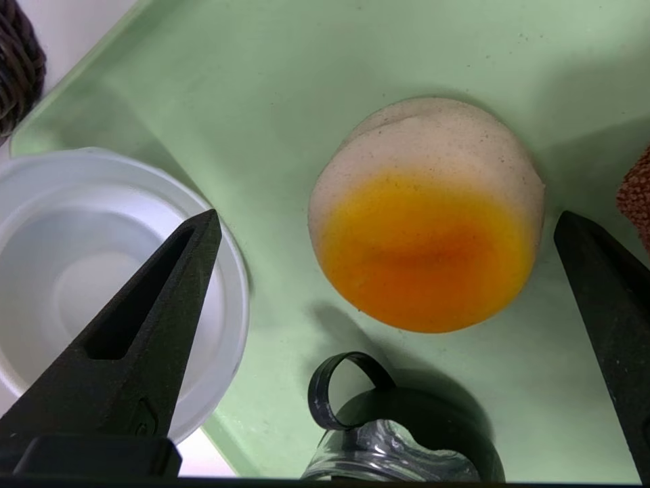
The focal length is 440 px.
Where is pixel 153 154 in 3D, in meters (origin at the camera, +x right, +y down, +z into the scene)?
(-0.073, -0.038, 0.191)

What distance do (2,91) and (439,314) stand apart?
0.601 ft

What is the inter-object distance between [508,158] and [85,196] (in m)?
0.13

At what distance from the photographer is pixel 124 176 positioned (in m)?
0.16

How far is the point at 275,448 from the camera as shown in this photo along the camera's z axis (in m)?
0.27

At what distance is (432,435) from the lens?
0.15 m

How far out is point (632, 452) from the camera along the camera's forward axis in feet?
0.26

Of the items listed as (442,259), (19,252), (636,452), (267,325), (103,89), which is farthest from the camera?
(267,325)

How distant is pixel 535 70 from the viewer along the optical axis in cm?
11.0

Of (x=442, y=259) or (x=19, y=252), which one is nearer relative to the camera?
(x=442, y=259)

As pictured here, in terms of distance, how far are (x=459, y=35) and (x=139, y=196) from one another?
12.0 cm

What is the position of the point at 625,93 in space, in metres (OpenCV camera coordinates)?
(0.073, -0.037, 0.103)

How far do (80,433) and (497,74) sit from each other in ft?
0.39

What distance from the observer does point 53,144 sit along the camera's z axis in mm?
212

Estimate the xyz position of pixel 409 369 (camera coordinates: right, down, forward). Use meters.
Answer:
(0.036, 0.052, 0.183)

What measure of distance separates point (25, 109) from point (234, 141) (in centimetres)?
10.3

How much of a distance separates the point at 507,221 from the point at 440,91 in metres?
0.04

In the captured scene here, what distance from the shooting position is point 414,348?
0.578ft

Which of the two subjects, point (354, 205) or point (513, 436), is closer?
point (354, 205)

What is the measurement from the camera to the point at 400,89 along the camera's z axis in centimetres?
12.9

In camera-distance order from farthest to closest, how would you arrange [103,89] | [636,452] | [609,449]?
1. [103,89]
2. [609,449]
3. [636,452]

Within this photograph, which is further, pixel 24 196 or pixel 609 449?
pixel 609 449

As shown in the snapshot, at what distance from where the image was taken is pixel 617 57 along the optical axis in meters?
0.10
